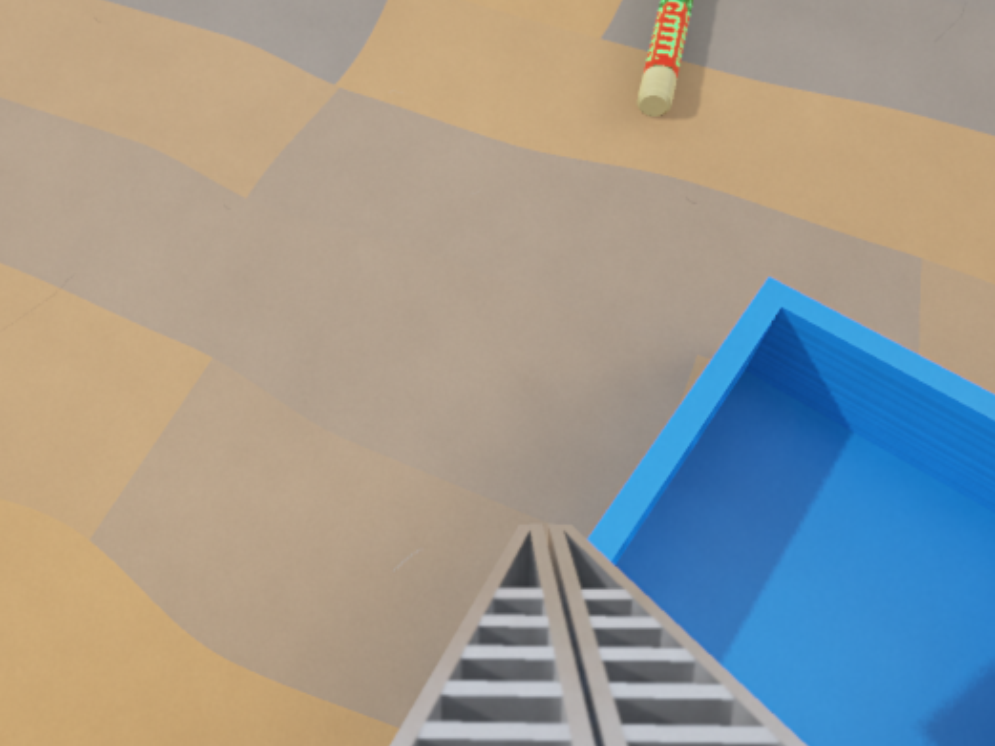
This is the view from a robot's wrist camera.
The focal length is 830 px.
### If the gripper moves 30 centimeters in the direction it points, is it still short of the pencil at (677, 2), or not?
No.

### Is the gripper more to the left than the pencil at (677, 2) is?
Yes.

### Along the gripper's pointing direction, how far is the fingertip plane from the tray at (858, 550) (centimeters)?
About 6.2 centimeters.

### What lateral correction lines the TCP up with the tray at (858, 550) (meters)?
0.071 meters right.

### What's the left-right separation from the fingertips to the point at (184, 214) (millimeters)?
84 millimeters left.

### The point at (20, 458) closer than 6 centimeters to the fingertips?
No.

